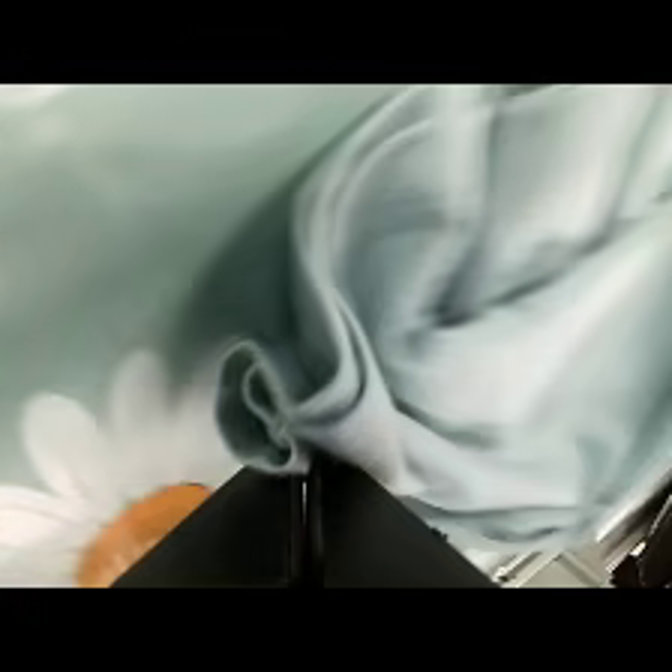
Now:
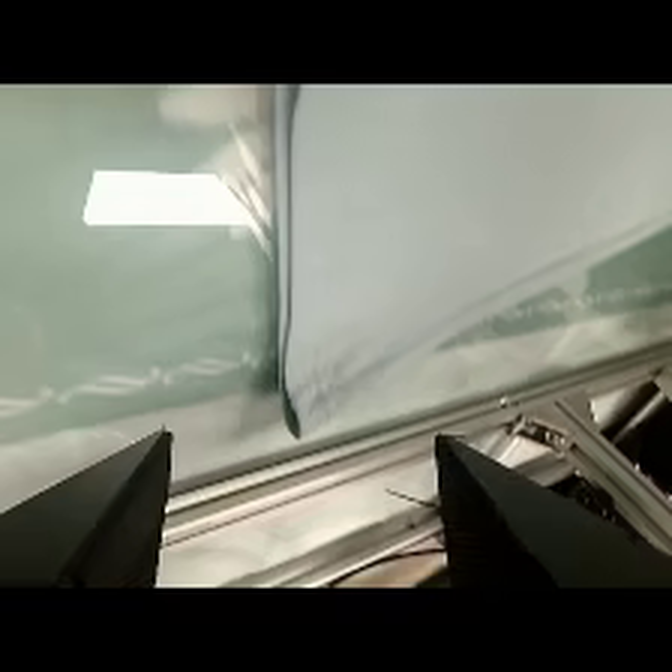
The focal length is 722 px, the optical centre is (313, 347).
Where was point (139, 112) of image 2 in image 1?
out of view
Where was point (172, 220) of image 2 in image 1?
out of view
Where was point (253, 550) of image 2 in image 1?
out of view
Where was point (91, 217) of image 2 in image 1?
out of view
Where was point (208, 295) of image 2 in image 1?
out of view
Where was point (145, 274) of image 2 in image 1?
out of view
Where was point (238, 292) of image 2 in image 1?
out of view
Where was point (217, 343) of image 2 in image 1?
out of view
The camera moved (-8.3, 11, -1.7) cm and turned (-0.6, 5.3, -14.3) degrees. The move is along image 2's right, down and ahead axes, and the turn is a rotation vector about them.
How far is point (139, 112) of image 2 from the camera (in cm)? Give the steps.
Same point in image 1: out of view, so can't triangulate
Estimated depth ~ 17.3 cm
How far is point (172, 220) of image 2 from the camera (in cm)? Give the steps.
Same point in image 1: out of view, so can't triangulate
Estimated depth ~ 20.1 cm
